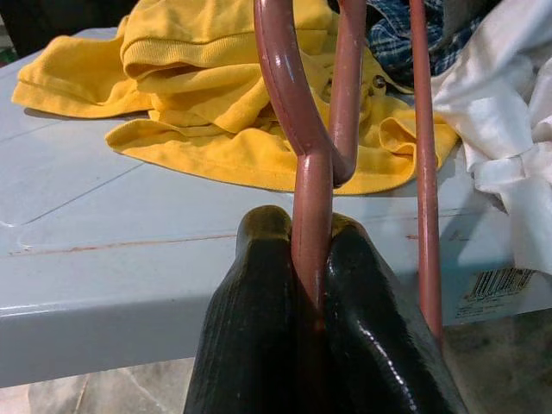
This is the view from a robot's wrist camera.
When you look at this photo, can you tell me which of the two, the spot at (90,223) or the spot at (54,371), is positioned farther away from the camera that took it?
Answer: spot at (90,223)
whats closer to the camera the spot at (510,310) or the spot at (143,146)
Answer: spot at (510,310)
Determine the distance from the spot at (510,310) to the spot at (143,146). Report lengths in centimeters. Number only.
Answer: 23.5
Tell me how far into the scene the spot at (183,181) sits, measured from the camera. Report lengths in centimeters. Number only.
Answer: 20.6
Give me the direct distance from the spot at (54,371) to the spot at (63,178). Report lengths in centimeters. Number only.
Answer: 11.1
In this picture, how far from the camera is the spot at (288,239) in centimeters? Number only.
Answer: 7.5
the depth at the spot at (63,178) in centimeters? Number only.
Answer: 20.8
